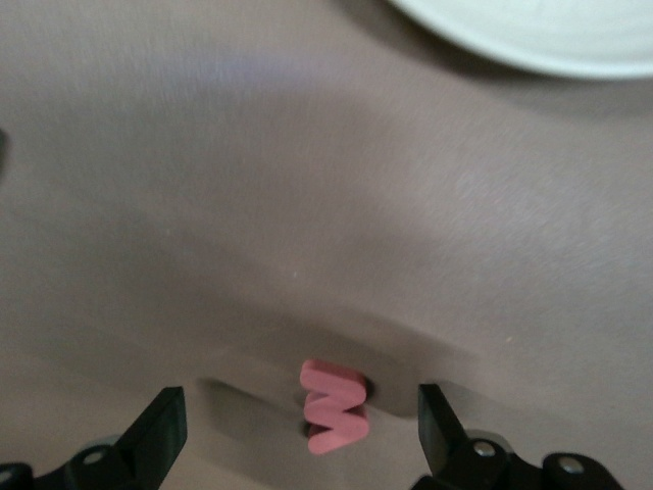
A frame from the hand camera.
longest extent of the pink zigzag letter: 31 mm
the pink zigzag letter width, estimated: 22 mm
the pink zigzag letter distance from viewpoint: 146 mm
